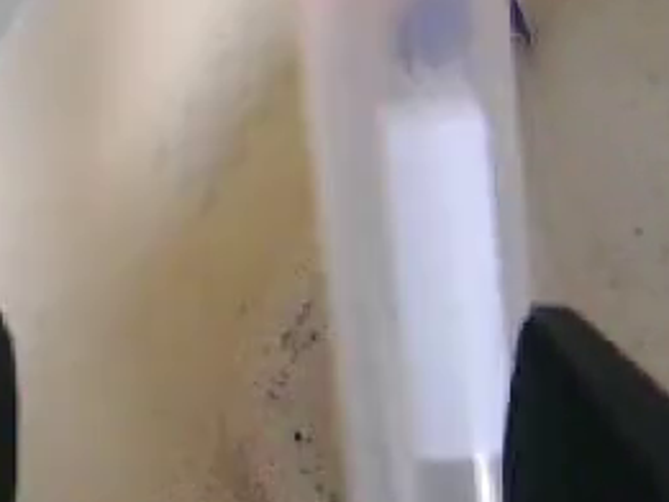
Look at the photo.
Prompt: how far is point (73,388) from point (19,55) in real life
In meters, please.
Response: Point (19,55) and point (73,388) are 0.071 meters apart.

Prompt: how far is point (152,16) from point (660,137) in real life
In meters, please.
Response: Point (660,137) and point (152,16) are 0.145 meters apart.

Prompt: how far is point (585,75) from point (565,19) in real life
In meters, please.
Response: Point (565,19) and point (585,75) are 0.019 meters apart.

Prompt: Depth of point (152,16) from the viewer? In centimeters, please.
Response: Seen from the camera, point (152,16) lies at a depth of 27.1 centimeters.

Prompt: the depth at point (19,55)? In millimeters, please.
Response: The camera sees point (19,55) at a depth of 244 millimeters.

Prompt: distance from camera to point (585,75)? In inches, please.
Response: Along the camera's viewing axis, point (585,75) is 13.8 inches out.

